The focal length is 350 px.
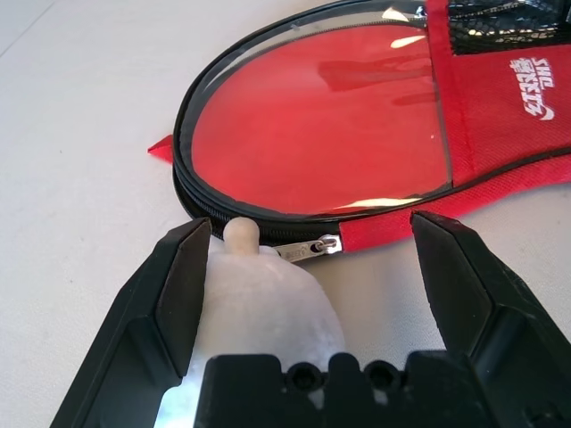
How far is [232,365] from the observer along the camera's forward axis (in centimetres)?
6.5

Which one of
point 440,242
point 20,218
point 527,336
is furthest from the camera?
point 20,218

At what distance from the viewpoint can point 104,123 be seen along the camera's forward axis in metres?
0.264

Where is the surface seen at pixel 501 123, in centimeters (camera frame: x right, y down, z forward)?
(10.4, -4.4, 16.7)

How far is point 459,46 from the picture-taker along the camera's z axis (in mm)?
200

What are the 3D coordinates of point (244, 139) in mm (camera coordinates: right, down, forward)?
(-24, -45, 206)

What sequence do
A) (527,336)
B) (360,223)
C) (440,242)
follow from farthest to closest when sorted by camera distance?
1. (360,223)
2. (440,242)
3. (527,336)

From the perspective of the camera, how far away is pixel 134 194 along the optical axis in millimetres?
220

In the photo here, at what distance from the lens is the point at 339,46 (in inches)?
9.03

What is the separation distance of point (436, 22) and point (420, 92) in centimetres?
5.7

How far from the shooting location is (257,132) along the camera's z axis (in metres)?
0.207

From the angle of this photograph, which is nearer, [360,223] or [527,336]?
[527,336]

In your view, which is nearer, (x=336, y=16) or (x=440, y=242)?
(x=440, y=242)

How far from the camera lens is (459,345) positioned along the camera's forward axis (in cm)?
8.8

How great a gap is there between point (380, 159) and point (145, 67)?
0.734ft

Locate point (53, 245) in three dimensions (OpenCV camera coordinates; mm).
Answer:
(-140, 18, 211)

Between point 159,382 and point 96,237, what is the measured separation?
0.149 m

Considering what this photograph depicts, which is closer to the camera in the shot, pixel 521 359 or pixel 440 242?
pixel 521 359

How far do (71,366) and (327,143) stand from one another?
17.0 centimetres

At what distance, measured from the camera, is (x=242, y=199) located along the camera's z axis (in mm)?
181

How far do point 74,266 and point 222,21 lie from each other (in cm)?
23.7

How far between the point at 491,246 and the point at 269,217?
4.06 inches

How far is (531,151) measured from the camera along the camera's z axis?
0.158 metres
